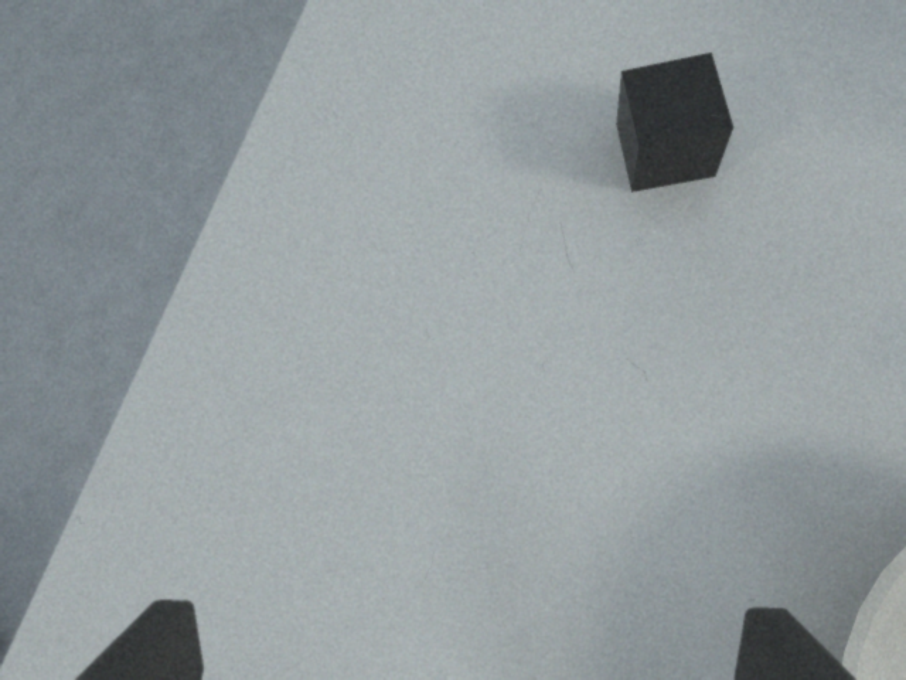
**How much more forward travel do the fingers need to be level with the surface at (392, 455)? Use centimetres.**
Estimated 12 cm.

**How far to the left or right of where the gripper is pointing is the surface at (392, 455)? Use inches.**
It's 1 in left.

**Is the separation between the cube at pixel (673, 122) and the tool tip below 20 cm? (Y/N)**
Y.

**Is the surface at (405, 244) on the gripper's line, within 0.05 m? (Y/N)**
Y.

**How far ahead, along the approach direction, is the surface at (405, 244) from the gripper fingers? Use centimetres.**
16 cm in the pointing direction.

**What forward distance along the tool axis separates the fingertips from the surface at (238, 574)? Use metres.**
0.11 m forward.

